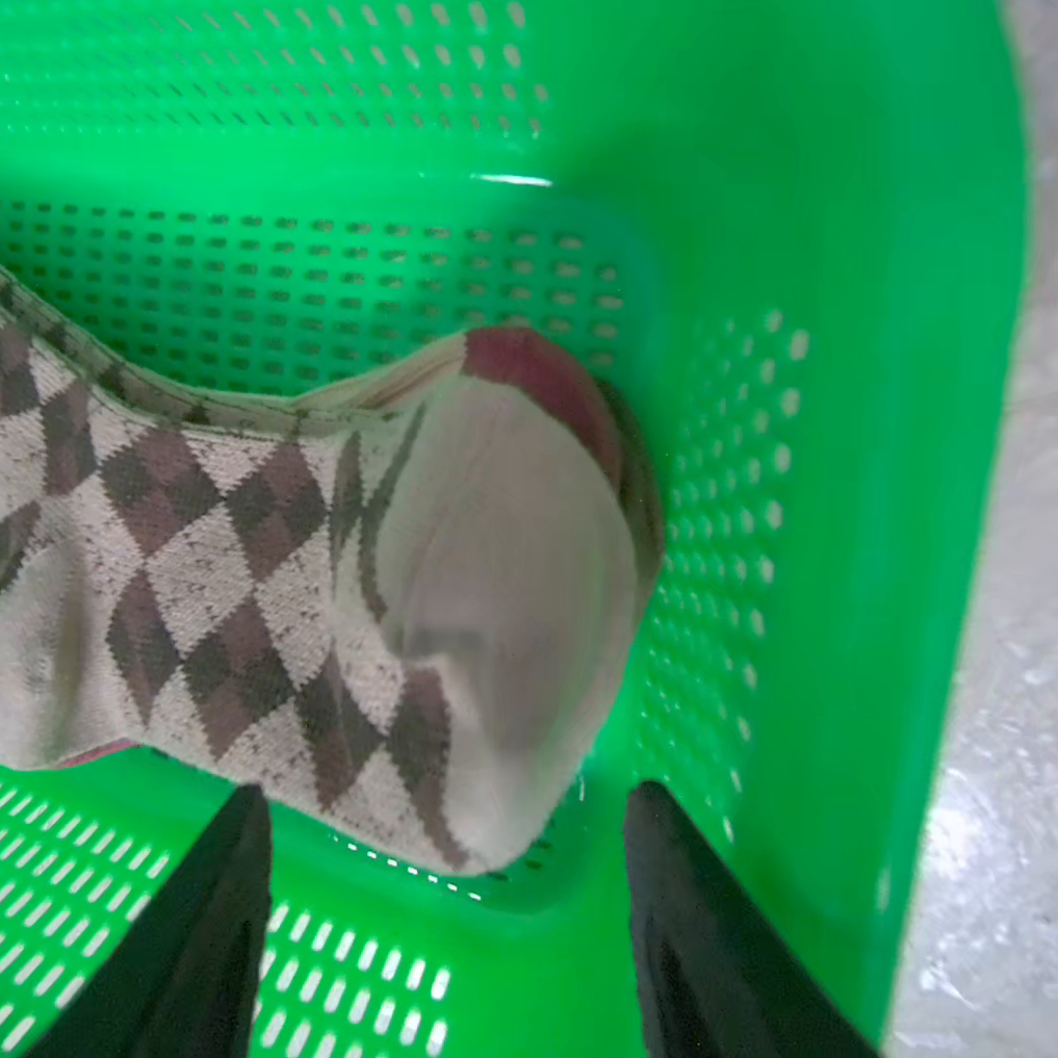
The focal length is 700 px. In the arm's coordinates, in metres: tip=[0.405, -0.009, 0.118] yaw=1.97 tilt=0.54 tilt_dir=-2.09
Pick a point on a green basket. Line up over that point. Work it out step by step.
Green basket: pixel (973, 357)
Going straight down, the gripper lands at: (493, 765)
Error right in the image ≈ 0.058 m
Error up in the image ≈ 0.059 m
Image right, in the arm's axes = (cos(yaw), sin(yaw)) = (cos(1.97), sin(1.97)) = (-0.389, 0.921)
Image up, in the arm's axes = (-sin(yaw), cos(yaw)) = (-0.921, -0.389)
Move = error right · image right + error up · image up = 0.058 · (-0.389, 0.921) + 0.059 · (-0.921, -0.389) = (-0.077, 0.030) m
Goal = tip + move = (0.405, -0.009) + (-0.077, 0.030) = (0.328, 0.021) m
Distance to move = √((-0.077)² + 0.030²) = 0.083 m
Lined up to begin with (within 0.02 m)? 0.083 ≥ 0.02, so no
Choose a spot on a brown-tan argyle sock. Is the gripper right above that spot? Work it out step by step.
Brown-tan argyle sock: pixel (163, 509)
Going straight down, the gripper lands at: (493, 765)
Error right in the image ≈ -0.092 m
Error up in the image ≈ 0.030 m
Image right, in the arm's axes = (cos(yaw), sin(yaw)) = (cos(1.97), sin(1.97)) = (-0.389, 0.921)
Image up, in the arm's axes = (-sin(yaw), cos(yaw)) = (-0.921, -0.389)
Move = error right · image right + error up · image up = -0.092 · (-0.389, 0.921) + 0.030 · (-0.921, -0.389) = (0.008, -0.096) m
Goal = tip + move = (0.405, -0.009) + (0.008, -0.096) = (0.413, -0.105) m
Distance to move = √(0.008² + (-0.096)²) = 0.096 m
Lined up (within 0.02 m)? 0.096 ≥ 0.02, so no
